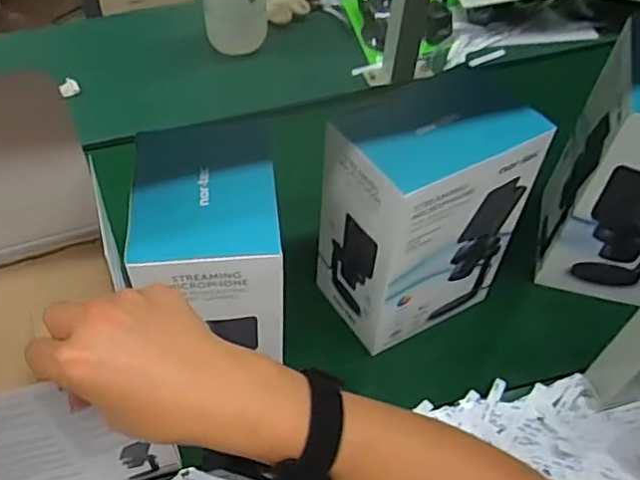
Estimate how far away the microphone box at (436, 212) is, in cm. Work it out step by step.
Edges: (436, 77), (436, 325)
Actual size: about 24.7 cm
Size in pixels = 325 - 77 = 248 px
Focal length: about 610 px
Depth = focal length * actual size / size in pixels = 610 * 24.7 / 248 = 60.8 cm
